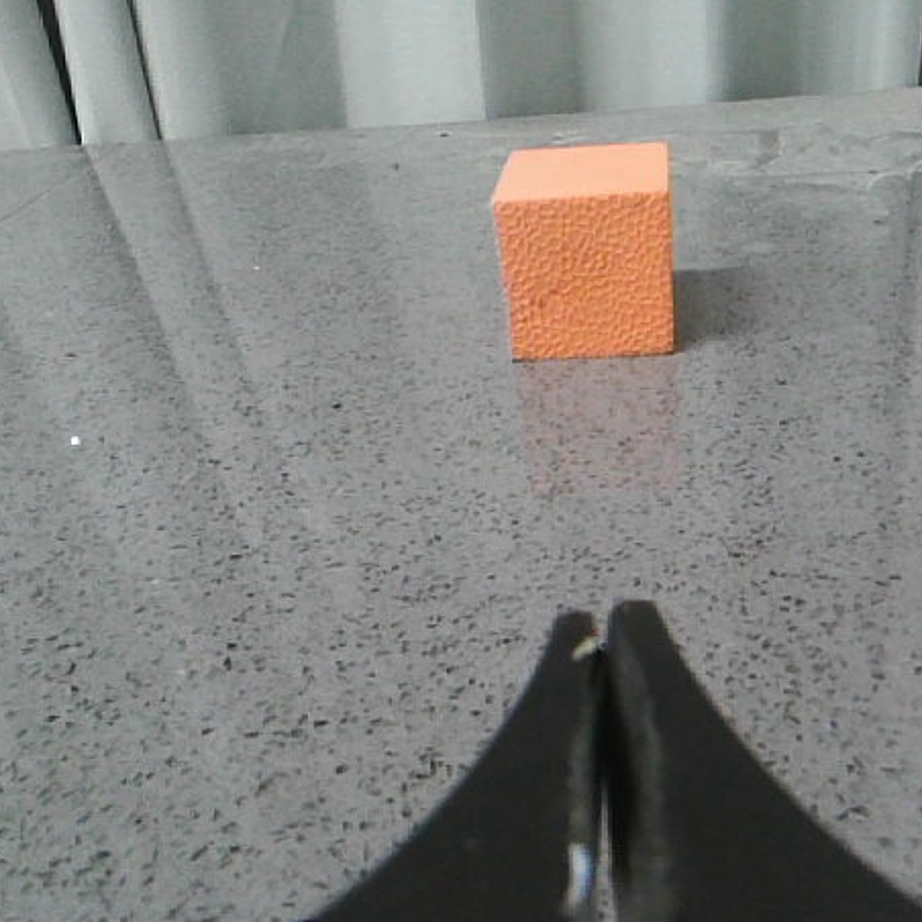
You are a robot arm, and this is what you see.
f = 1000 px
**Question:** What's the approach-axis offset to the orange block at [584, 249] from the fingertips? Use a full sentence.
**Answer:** The forward distance from the fingertips along the gripper's axis to the orange block at [584, 249] is 23.7 centimeters.

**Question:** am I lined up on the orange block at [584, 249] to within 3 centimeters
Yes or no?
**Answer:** yes

